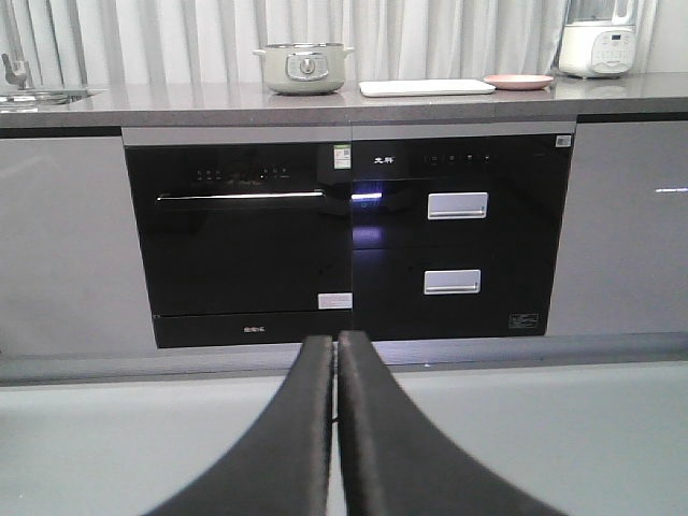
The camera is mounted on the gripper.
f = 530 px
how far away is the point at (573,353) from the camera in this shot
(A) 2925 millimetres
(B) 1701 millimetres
B
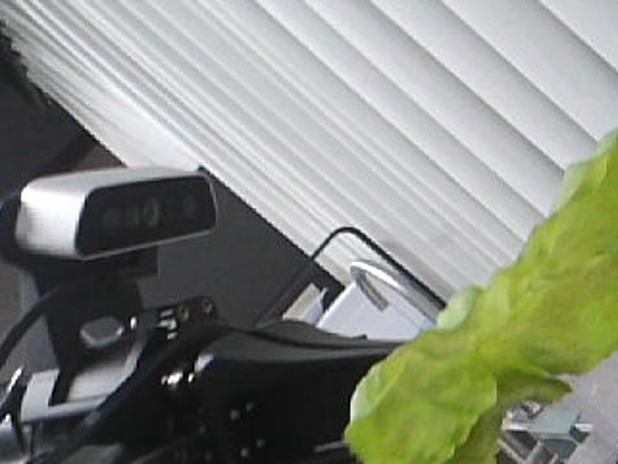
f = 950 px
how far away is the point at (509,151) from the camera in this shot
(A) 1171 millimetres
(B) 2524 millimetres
A
